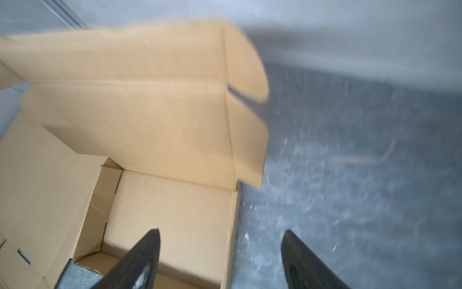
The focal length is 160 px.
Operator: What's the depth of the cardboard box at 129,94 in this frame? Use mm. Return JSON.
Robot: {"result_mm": 180}
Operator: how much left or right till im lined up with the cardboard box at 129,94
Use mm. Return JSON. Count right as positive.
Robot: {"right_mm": -99}
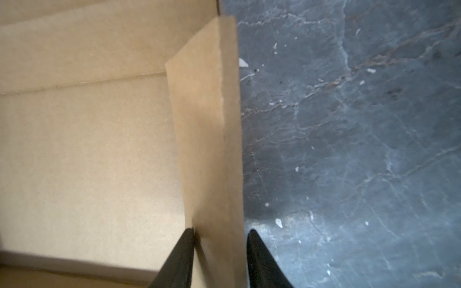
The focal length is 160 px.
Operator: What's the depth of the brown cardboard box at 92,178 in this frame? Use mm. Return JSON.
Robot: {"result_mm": 113}
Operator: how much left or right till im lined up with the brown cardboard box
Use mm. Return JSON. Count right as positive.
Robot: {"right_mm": -88}
